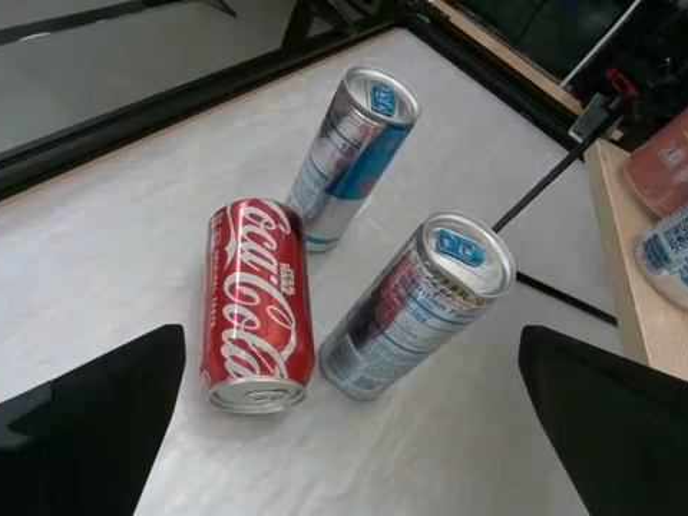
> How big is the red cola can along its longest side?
Around 0.127 meters
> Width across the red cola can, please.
Around 0.057 meters
